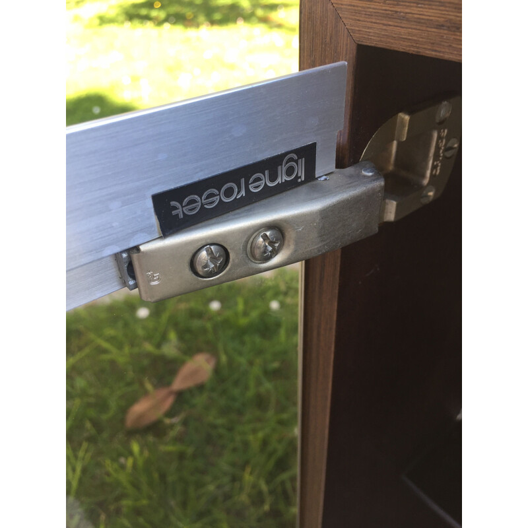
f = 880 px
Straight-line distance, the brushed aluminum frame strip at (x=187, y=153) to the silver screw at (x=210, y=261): 1 in.
